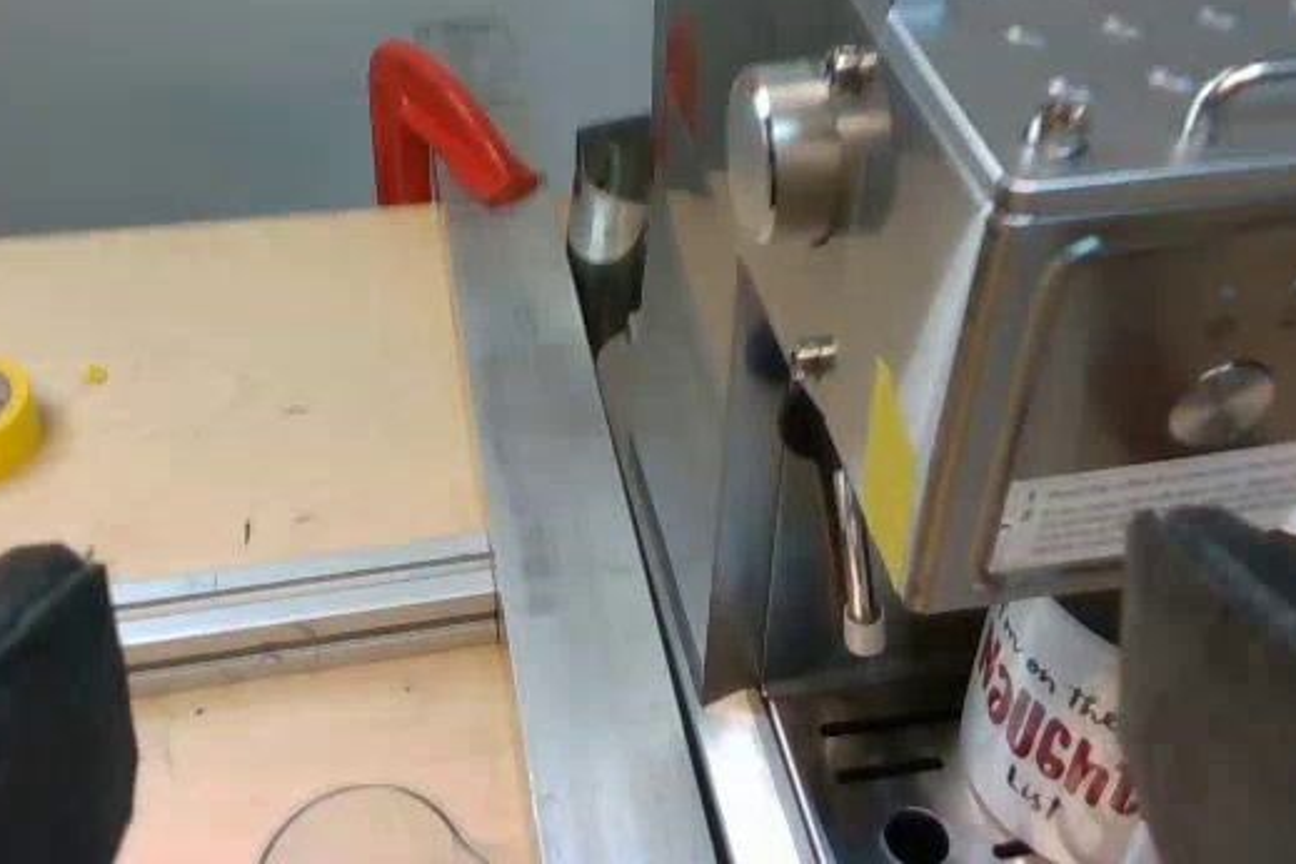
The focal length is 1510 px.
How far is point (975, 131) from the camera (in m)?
0.245
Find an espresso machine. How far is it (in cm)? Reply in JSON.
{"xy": [1005, 138], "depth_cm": 24.2}
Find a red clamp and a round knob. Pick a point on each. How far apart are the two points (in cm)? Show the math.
Red clamp: pixel (423, 108), depth: about 68.6 cm
Round knob: pixel (1227, 403), depth: about 26.9 cm
Gap across the image: about 21.6 cm
Depth gap = 68.6 - 26.9 = 41.7 cm
Distance = sqrt(gap across the image^2 + depth gap^2) = sqrt(21.6^2 + 41.7^2) = 47.0 cm
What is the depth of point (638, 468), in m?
0.552
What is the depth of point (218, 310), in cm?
68.7
